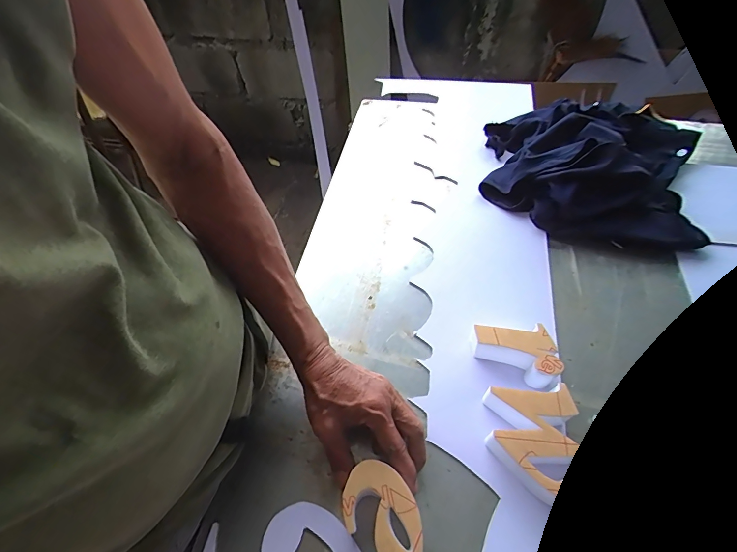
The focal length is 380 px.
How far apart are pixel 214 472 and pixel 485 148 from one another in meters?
0.629

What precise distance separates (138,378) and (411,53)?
1355mm

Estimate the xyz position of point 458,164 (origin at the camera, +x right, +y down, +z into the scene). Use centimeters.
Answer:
(15.6, -19.2, 65.7)

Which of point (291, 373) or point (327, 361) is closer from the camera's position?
point (327, 361)

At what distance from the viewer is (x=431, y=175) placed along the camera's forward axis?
2.161 ft

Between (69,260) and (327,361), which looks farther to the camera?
(327,361)

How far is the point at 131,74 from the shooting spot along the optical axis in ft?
0.802

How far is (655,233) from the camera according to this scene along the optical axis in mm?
549

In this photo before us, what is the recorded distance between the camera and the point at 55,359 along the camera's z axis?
0.657ft

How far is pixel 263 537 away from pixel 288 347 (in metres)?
0.180

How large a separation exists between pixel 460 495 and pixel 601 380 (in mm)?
218

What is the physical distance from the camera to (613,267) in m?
0.539

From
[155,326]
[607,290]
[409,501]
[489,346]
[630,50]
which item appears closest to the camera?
[155,326]

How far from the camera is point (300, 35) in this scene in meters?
1.268

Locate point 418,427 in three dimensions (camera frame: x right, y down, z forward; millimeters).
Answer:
(50, 150, 381)

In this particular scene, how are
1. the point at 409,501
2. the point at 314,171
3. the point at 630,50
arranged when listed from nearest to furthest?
the point at 409,501, the point at 630,50, the point at 314,171

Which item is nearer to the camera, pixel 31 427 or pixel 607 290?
pixel 31 427

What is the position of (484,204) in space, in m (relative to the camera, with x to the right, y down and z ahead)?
(0.186, -0.115, 0.611)

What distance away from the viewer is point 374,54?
51.77 inches

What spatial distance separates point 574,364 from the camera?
46.4 cm

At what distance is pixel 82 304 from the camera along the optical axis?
0.202 meters

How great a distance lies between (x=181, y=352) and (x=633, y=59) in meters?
1.623

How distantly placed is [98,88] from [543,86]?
56.67 inches
